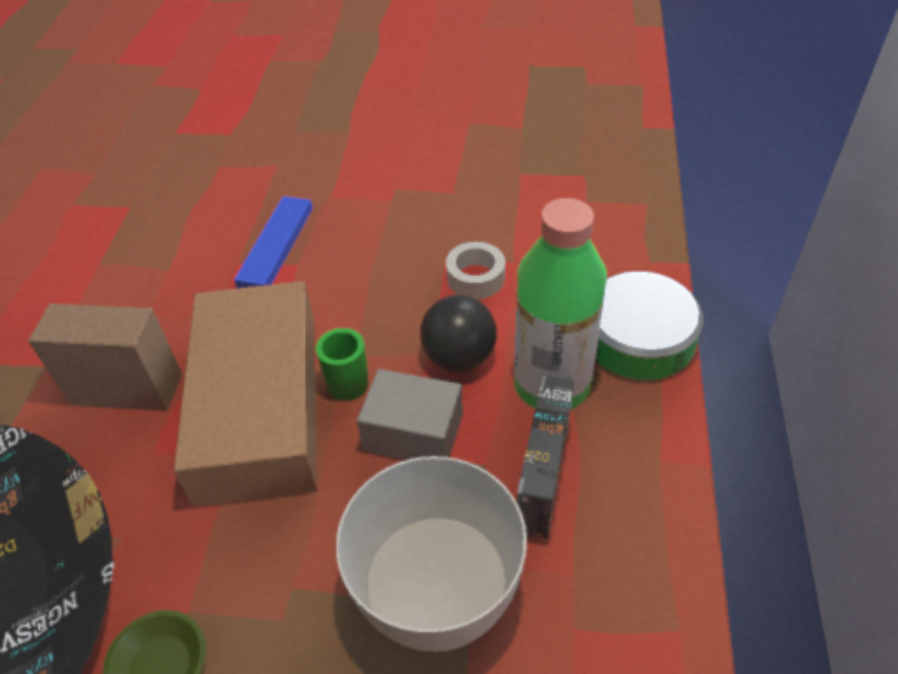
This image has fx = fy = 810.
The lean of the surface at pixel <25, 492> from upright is 64 deg.
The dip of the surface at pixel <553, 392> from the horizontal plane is 0 deg.
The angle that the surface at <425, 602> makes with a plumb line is 90 deg.
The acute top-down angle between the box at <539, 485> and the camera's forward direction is 16 deg.
